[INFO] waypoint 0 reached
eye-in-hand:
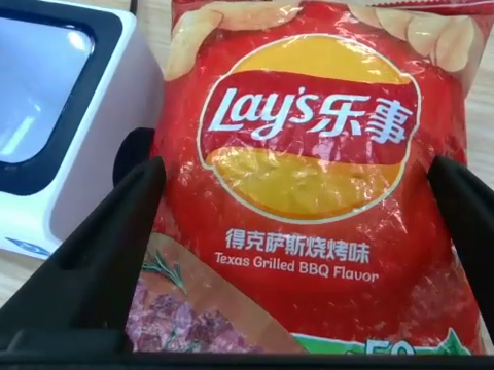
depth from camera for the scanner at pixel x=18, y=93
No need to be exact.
The estimated depth of the scanner at pixel x=18, y=93 from the camera is 15cm.
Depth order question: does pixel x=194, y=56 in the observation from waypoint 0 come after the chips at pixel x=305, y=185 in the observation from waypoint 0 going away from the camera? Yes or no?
yes
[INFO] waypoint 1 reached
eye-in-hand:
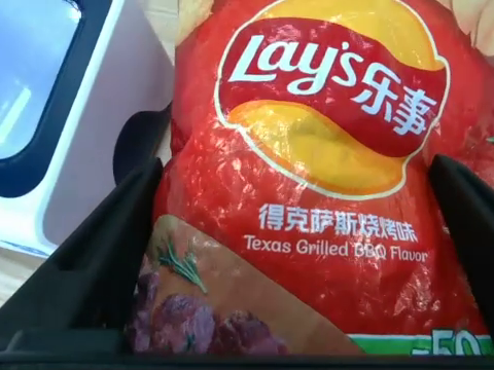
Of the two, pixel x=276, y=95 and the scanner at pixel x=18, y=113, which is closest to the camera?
Comparing how far pixel x=276, y=95 and the scanner at pixel x=18, y=113 are from the camera, the nearer is pixel x=276, y=95.
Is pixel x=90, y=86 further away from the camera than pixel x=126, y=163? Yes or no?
no
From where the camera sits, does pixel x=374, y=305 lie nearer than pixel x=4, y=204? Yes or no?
yes
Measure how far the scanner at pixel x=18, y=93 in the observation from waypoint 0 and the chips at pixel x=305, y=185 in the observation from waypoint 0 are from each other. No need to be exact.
The segment joining the scanner at pixel x=18, y=93 in the observation from waypoint 0 and the chips at pixel x=305, y=185 in the observation from waypoint 0 has a length of 13cm.
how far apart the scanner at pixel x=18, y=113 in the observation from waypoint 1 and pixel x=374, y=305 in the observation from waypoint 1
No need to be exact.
The estimated distance from pixel x=374, y=305 in the observation from waypoint 1 to the scanner at pixel x=18, y=113 in the observation from waypoint 1 is 13cm.
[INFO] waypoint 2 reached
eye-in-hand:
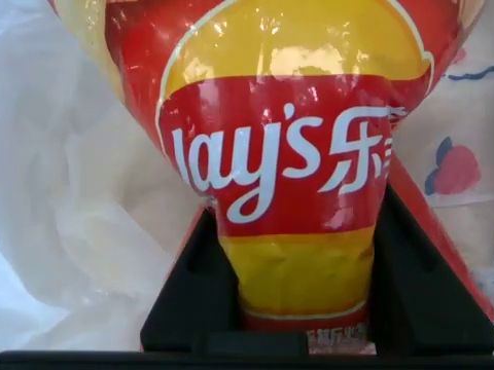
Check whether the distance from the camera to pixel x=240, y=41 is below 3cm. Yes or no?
no
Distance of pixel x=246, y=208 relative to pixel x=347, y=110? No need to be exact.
The vector from pixel x=347, y=110 to pixel x=246, y=208 has a length of 3cm.
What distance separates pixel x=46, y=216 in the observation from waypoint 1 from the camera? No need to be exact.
The range from the camera to pixel x=46, y=216 in the observation from waypoint 1 is 11cm.
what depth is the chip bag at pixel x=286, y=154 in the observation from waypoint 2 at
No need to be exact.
In camera coordinates, the chip bag at pixel x=286, y=154 in the observation from waypoint 2 has a depth of 7cm.
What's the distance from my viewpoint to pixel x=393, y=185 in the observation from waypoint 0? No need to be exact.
The camera's distance to pixel x=393, y=185 in the observation from waypoint 0 comes out to 11cm.
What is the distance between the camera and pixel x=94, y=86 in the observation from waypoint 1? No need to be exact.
The distance from the camera to pixel x=94, y=86 in the observation from waypoint 1 is 12cm.
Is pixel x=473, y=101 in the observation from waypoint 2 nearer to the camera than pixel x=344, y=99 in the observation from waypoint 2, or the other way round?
Checking pixel x=344, y=99 in the observation from waypoint 2 against pixel x=473, y=101 in the observation from waypoint 2, the one with less depth is pixel x=344, y=99 in the observation from waypoint 2.
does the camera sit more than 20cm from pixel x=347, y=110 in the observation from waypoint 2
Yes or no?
no
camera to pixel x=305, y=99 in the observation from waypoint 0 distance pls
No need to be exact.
The distance from the camera to pixel x=305, y=99 in the observation from waypoint 0 is 12cm.
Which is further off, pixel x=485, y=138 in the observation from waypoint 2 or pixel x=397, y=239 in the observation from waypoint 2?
Of pixel x=485, y=138 in the observation from waypoint 2 and pixel x=397, y=239 in the observation from waypoint 2, the camera is farther from pixel x=485, y=138 in the observation from waypoint 2.
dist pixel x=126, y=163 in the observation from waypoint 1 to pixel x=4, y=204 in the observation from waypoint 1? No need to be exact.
The estimated distance from pixel x=4, y=204 in the observation from waypoint 1 to pixel x=126, y=163 in the observation from waypoint 1 is 4cm.
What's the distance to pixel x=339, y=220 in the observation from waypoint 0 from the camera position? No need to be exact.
From the lens, pixel x=339, y=220 in the observation from waypoint 0 is about 10cm away.
